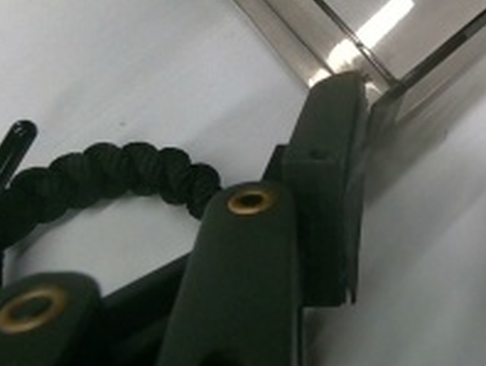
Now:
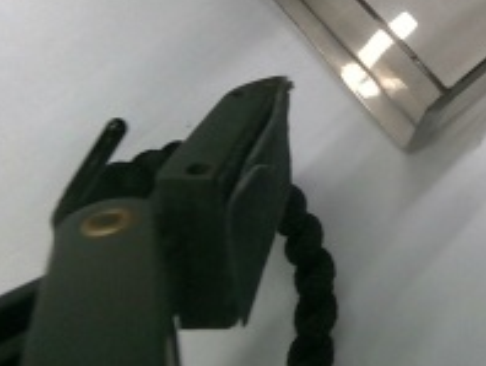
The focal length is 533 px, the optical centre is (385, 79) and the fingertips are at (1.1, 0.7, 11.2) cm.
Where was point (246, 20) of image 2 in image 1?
[189, 5]
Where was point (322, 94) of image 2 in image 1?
[273, 86]
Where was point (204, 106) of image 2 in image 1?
[141, 102]
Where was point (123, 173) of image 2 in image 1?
[39, 179]
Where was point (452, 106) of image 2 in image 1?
[409, 98]
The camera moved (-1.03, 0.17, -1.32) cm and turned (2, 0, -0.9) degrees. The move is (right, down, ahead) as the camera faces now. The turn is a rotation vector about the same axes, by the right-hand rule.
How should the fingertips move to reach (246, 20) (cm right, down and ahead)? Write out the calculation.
Match in image 1: (189, 5)
Lens distortion: small
With the camera's turn undone = (189, 5) rotated by (-2, 0, 0.9) degrees = (191, 21)
Parallax in x = 191 - 246 = -55 px
Pixels from centre = 191 - 385 = -194 px
Depth = (focal length * move right - pixels from centre * move ahead) / parallax = (533 * (-1.03) - (-194) * (-1.32)) / (-55) = (-548.99 - 256.08) / (-55) = -805.07 / (-55) = 14.6 cm
Right of the camera = (x - centre x) * depth / focal length = (246 - 385) * 14.6 / 533 = -3.8 cm
Down from the camera = (y - centre y) * depth / focal length = (20 - 79) * 14.6 / 533 = -1.6 cm
Offset = (right, down, depth) - fingertips = (-3.8, -1.6, 14.6) - (1.1, 0.7, 11.2) = (-4.9, -2.3, 3.4) cm
Would the fingertips close on that exact spot? no
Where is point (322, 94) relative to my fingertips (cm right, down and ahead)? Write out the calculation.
Match in image 1: (273, 86)
Lens distortion: small
With the camera's turn undone = (273, 86) rotated by (-2, 0, 0.9) degrees = (273, 103)
Parallax in x = 273 - 322 = -49 px
Pixels from centre = 273 - 385 = -112 px
Depth = (focal length * move right - pixels from centre * move ahead) / parallax = (533 * (-1.03) - (-112) * (-1.32)) / (-49) = (-548.99 - 147.84) / (-49) = -696.83 / (-49) = 14.2 cm
Right of the camera = (x - centre x) * depth / focal length = (322 - 385) * 14.2 / 533 = -1.7 cm
Down from the camera = (y - centre y) * depth / focal length = (94 - 79) * 14.2 / 533 = 0.4 cm
Offset = (right, down, depth) - fingertips = (-1.7, 0.4, 14.2) - (1.1, 0.7, 11.2) = (-2.8, -0.3, 3.0) cm
Would the fingertips close on that exact spot? no
